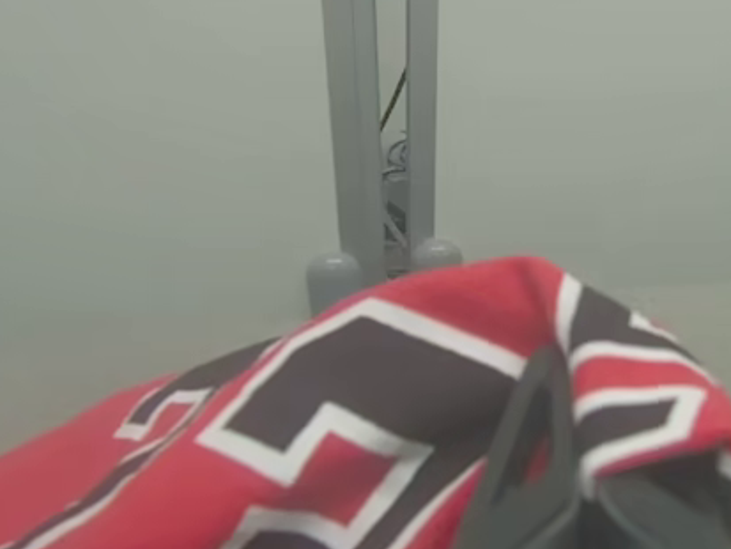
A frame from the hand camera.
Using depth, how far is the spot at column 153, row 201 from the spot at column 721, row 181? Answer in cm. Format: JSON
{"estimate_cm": 41.3}

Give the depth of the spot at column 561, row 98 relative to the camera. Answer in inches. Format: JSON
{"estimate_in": 24.1}

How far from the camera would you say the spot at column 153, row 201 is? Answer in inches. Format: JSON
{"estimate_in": 24.7}

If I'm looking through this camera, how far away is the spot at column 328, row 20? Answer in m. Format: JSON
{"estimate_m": 0.571}

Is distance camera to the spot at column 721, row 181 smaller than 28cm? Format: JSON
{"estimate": false}

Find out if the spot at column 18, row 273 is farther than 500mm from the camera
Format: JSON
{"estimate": true}

